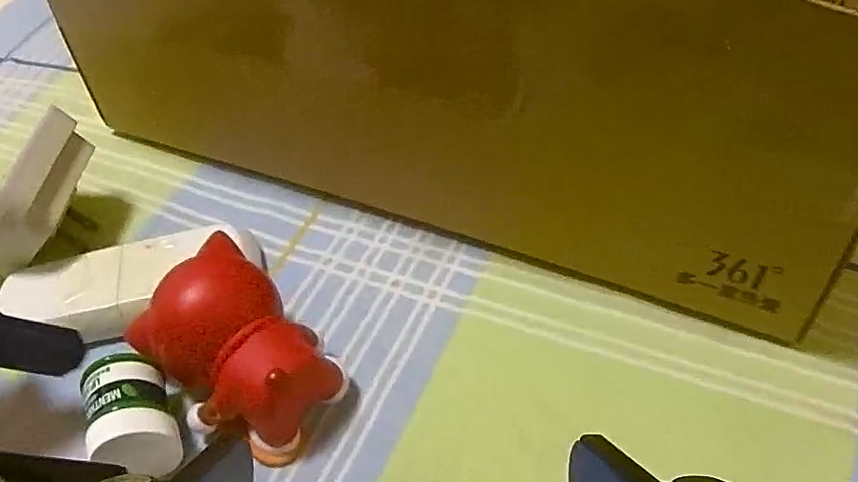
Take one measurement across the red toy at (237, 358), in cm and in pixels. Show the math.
Real span ≈ 6.8 cm
Opposite edges: (169, 272), (303, 442)
Span in pixels = √((303 − 169)² + (442 − 272)²) = 216 px
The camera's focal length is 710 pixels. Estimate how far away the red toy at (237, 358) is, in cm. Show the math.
Distance from the camera = focal length × real span ÷ span in pixels = 710 × 6.8 ÷ 216 = 22.4 cm
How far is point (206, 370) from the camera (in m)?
0.212
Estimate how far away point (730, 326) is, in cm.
23.2
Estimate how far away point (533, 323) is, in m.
0.244
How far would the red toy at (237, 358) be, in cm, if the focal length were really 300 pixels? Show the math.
Distance from the camera = focal length × real span ÷ span in pixels = 300 × 6.8 ÷ 216 = 9.4 cm
